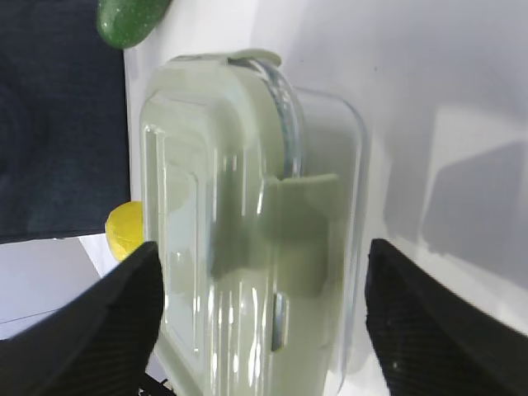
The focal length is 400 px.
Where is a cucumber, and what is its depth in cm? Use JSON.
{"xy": [125, 21], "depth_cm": 28.3}
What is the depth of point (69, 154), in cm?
37.6
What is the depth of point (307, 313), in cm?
11.4
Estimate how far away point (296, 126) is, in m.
0.104
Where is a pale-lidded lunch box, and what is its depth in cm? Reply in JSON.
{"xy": [253, 160], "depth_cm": 10.3}
